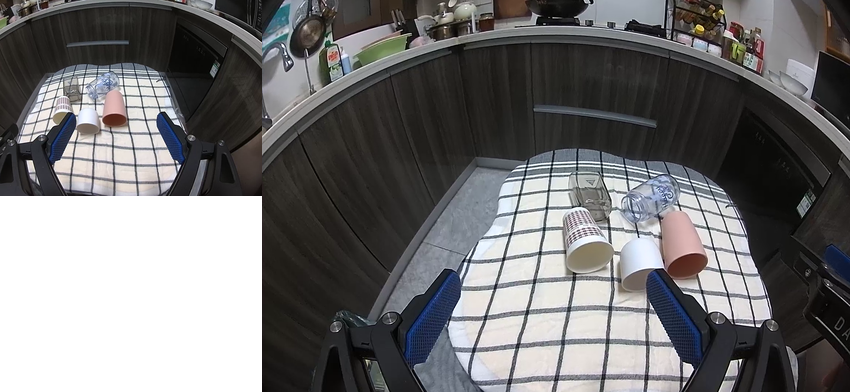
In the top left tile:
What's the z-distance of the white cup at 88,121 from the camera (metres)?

0.308 m.

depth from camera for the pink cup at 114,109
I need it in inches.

13.1 in.

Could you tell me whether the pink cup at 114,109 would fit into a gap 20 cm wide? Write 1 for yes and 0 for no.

1

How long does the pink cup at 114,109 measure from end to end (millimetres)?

124 mm.

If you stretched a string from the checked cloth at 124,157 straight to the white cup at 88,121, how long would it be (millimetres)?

146 mm.

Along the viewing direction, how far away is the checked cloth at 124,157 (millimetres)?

284 mm.

